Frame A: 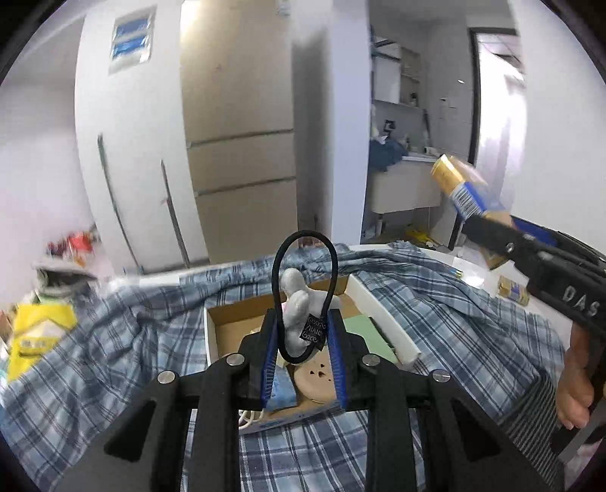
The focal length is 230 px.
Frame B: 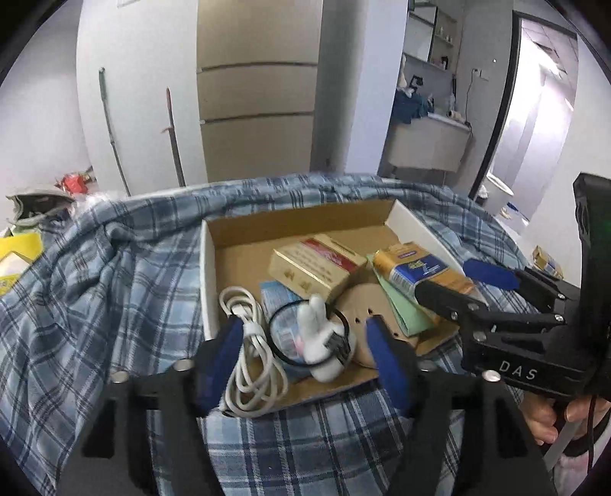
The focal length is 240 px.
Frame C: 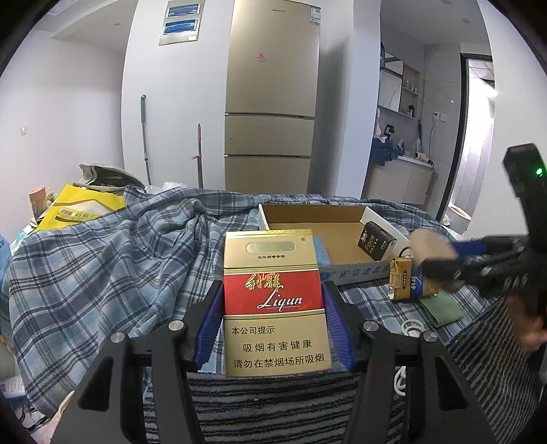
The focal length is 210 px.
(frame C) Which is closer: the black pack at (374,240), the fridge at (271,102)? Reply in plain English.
For the black pack at (374,240) versus the fridge at (271,102), closer to the camera is the black pack.
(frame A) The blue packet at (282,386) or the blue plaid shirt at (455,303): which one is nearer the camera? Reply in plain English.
Of the blue packet at (282,386) and the blue plaid shirt at (455,303), the lower depth value goes to the blue packet.
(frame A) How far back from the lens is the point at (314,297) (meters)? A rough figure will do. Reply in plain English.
The distance from the camera to the point at (314,297) is 0.12 m.
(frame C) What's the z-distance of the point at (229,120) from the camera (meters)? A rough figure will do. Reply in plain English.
In camera coordinates, the point at (229,120) has a depth of 1.04 m.
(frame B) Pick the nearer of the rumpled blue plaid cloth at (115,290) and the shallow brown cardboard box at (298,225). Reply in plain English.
Comparing the rumpled blue plaid cloth at (115,290) and the shallow brown cardboard box at (298,225), the smaller distance from the camera belongs to the rumpled blue plaid cloth.
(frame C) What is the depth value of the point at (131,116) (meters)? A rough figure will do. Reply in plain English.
Along the camera's viewing axis, the point at (131,116) is 1.25 m out.
